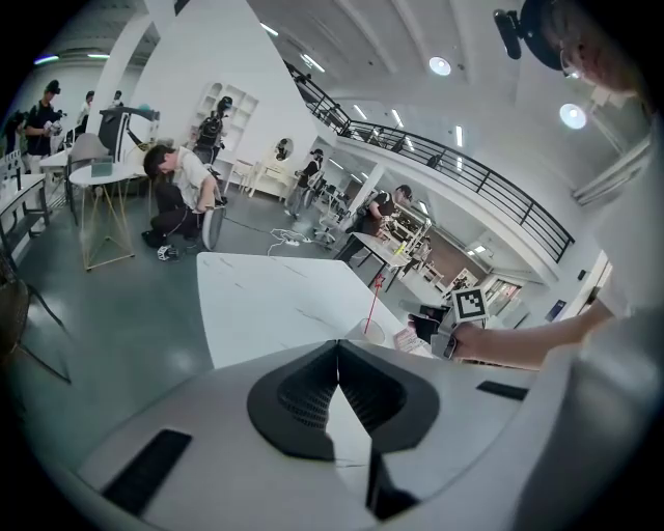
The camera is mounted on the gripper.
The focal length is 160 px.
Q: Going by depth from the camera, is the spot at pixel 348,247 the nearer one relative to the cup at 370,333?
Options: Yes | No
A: No
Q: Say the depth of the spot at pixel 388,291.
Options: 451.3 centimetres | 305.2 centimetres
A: 305.2 centimetres
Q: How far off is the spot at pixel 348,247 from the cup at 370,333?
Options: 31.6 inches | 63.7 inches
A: 63.7 inches
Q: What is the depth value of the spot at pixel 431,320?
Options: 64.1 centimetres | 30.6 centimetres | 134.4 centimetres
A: 30.6 centimetres
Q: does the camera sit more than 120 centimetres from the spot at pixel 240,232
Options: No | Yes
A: Yes
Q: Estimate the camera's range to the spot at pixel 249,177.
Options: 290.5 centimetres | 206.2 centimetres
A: 290.5 centimetres
